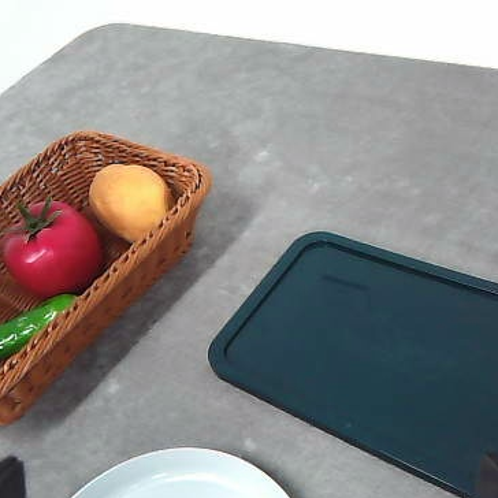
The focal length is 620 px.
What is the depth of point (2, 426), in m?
0.473
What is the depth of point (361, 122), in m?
0.618
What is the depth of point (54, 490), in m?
0.429
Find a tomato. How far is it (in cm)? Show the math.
Location: (52, 253)
Edges: (33, 291), (74, 209)
Size in pixels = √((74 − 33)² + (291 − 209)²) = 92 px
Real size ≈ 7.4 cm
Depth = focal length × real size / size in pixels = 620 × 7.4 / 92 = 49.9 cm
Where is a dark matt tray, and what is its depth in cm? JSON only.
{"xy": [435, 368], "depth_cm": 42.1}
